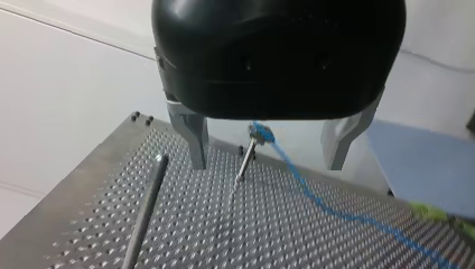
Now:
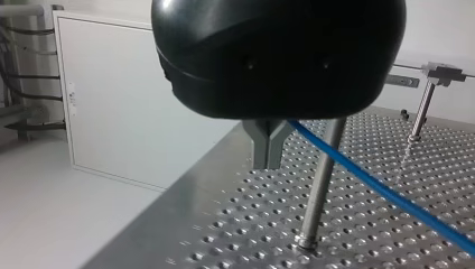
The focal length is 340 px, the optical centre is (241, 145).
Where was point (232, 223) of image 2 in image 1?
out of view
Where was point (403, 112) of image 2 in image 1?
[240, 148]
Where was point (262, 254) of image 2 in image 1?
out of view
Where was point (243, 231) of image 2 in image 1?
out of view
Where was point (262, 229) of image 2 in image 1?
out of view
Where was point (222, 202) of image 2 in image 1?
[52, 257]
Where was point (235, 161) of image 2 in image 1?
[74, 208]
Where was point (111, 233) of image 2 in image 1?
out of view
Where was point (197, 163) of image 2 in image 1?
[33, 210]
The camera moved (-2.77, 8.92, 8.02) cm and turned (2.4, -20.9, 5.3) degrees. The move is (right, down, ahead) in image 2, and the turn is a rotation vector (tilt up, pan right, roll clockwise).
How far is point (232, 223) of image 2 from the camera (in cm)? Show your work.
Match in image 1: out of view, so can't triangulate
Estimated depth ≈ 27.6 cm
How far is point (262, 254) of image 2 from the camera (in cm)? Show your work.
Match in image 1: out of view, so can't triangulate
Estimated depth ≈ 24.9 cm
